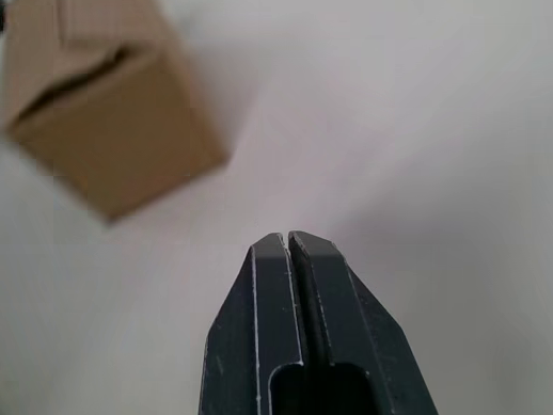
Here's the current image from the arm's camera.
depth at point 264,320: 0.064 m.
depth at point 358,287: 0.070 m.
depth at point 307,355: 0.062 m.
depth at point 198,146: 0.174 m.
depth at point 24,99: 0.139 m.
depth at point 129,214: 0.191 m.
